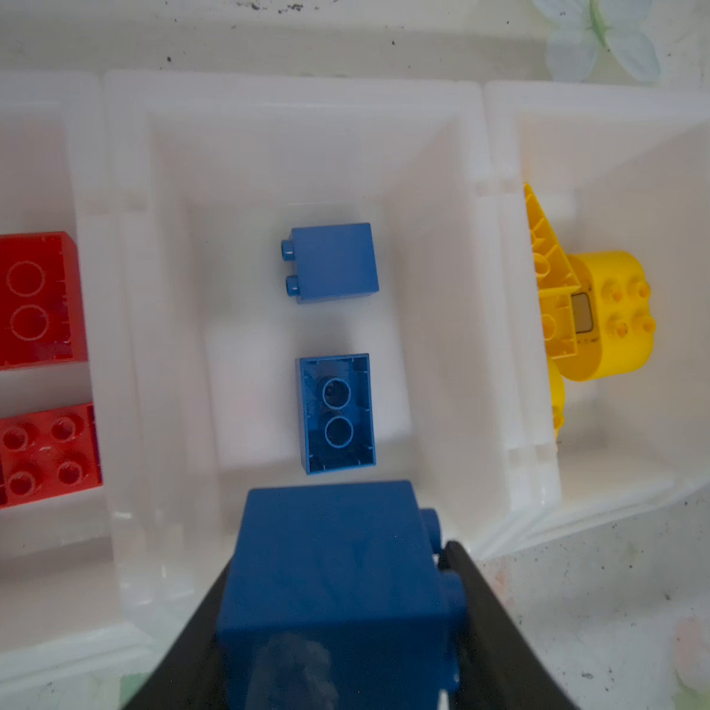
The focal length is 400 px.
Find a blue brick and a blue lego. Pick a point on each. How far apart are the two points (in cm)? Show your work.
Blue brick: pixel (334, 380), depth ≈ 18.0 cm
Blue lego: pixel (342, 617), depth ≈ 6.8 cm
Difference across the image ≈ 2.8 cm
Depth difference = 18.0 - 6.8 = 11.2 cm
Total distance = sqrt(difference across the image^2 + depth difference^2) = sqrt(2.8^2 + 11.2^2) = 11.5 cm
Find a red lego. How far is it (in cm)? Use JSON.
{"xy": [26, 267], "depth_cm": 15.4}
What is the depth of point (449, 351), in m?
0.16
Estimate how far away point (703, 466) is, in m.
0.19
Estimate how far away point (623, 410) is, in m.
0.23
